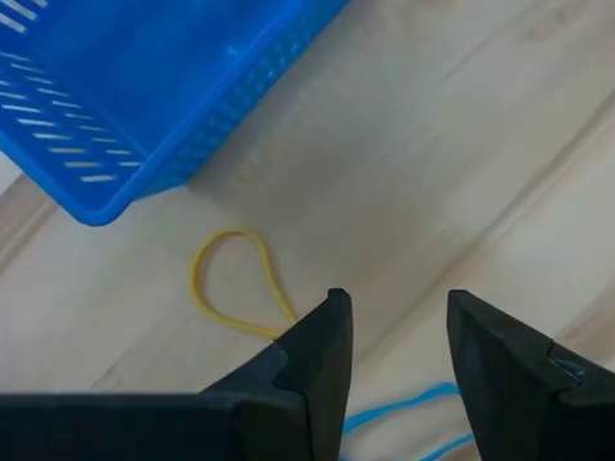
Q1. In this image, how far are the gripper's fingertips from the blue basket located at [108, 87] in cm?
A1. 16.0cm

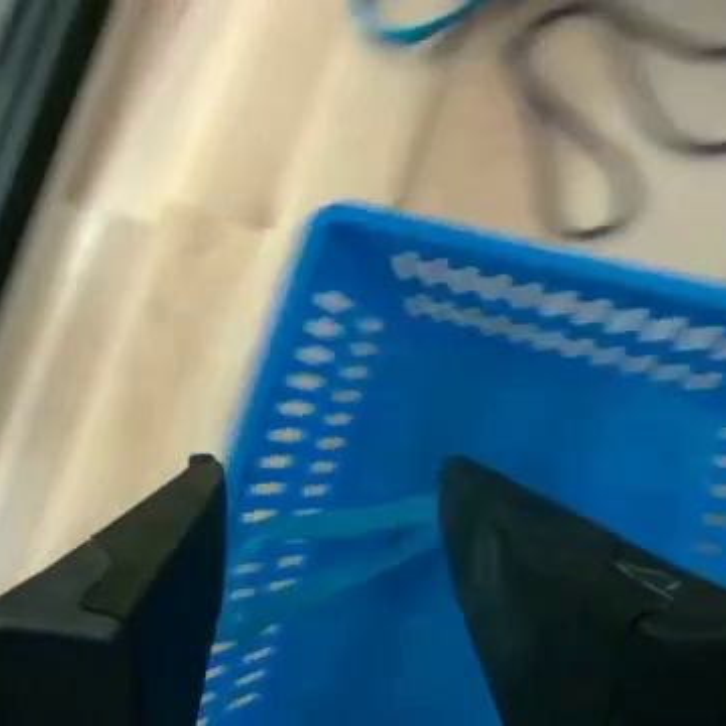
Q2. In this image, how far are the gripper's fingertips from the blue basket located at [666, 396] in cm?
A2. 10.4cm

